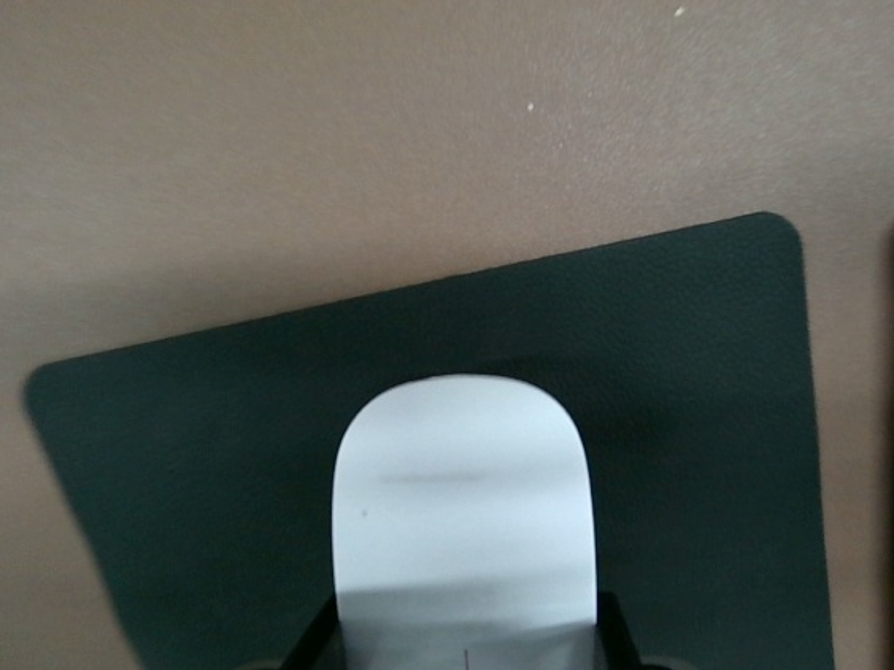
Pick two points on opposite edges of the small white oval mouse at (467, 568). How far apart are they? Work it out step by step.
True size ≈ 6.1 cm
Endpoints: (334, 568), (594, 568)
Size in pixels = 594 - 334 = 260 px
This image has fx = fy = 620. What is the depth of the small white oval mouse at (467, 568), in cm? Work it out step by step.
Depth = focal length · true size / size in pixels = 620 · 6.1 / 260 = 14.5 cm
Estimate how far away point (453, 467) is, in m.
0.14
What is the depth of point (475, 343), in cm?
15.9
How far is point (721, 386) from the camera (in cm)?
16.4
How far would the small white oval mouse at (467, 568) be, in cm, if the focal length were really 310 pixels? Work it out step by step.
Depth = focal length · true size / size in pixels = 310 · 6.1 / 260 = 7.3 cm
